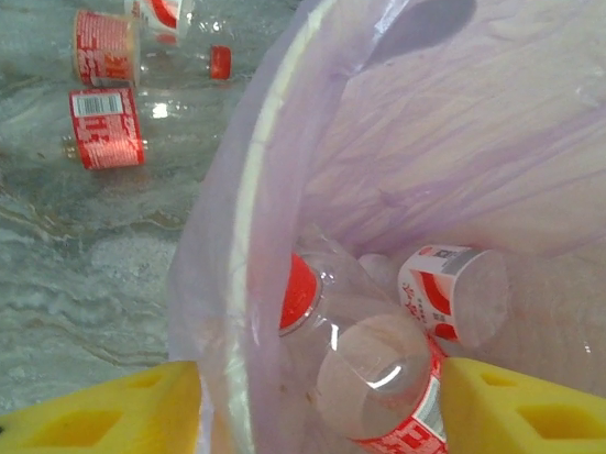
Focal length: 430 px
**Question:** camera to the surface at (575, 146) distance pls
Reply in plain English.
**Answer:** In camera coordinates, the surface at (575, 146) has a depth of 21.0 cm.

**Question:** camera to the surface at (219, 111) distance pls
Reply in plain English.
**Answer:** In camera coordinates, the surface at (219, 111) has a depth of 42.4 cm.

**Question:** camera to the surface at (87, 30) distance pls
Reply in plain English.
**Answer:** In camera coordinates, the surface at (87, 30) has a depth of 34.9 cm.

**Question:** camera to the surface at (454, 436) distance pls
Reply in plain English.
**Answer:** In camera coordinates, the surface at (454, 436) has a depth of 8.4 cm.

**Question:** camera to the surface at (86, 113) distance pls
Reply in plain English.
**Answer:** In camera coordinates, the surface at (86, 113) has a depth of 32.2 cm.

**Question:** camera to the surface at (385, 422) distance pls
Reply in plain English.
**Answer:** In camera coordinates, the surface at (385, 422) has a depth of 18.1 cm.

